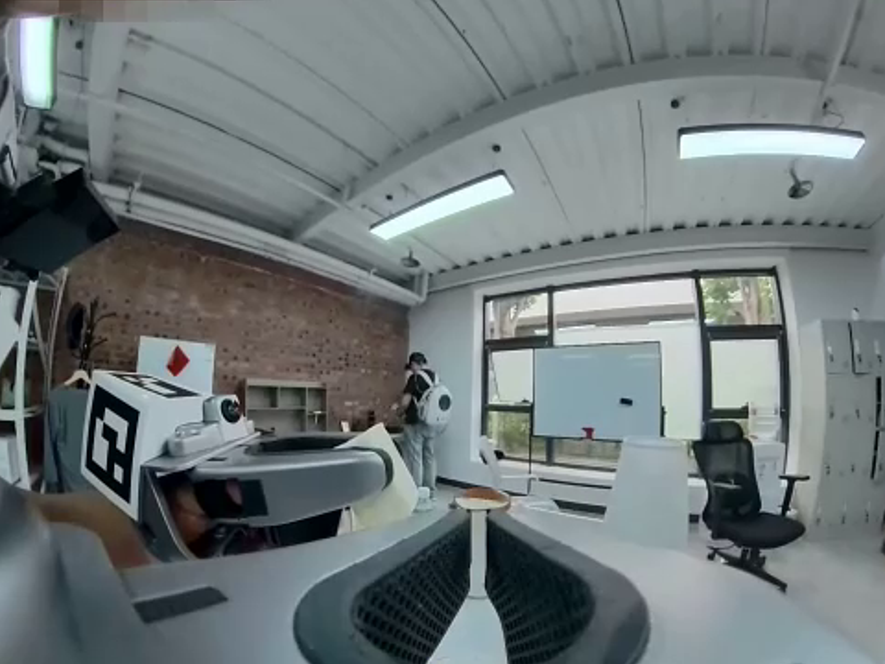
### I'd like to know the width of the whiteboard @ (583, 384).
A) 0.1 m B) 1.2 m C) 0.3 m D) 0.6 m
B) 1.2 m

